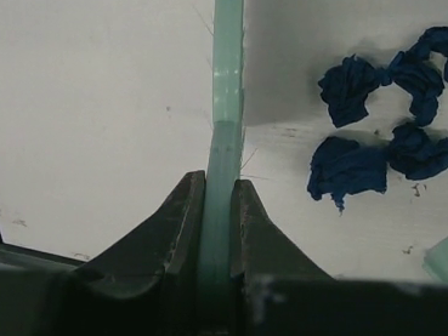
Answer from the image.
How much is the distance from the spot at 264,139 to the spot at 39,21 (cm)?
18.5 centimeters
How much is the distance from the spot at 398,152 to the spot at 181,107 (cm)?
14.3 centimeters
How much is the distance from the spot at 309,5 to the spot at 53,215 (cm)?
28.6 centimeters
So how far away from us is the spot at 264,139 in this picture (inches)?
12.1 inches
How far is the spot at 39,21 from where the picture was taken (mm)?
341 millimeters
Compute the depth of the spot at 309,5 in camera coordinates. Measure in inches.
10.2 inches
